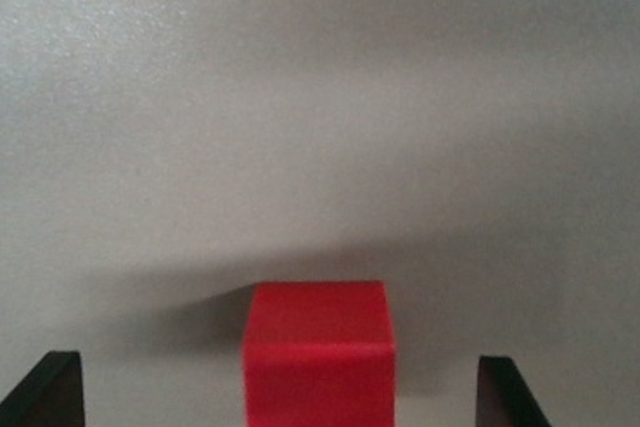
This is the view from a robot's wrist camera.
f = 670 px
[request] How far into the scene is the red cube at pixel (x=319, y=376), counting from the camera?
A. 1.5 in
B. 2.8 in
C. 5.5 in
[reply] C
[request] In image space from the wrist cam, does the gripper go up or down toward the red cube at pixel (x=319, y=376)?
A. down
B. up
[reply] B
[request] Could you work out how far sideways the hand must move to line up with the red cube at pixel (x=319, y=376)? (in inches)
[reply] 0.4 in right.
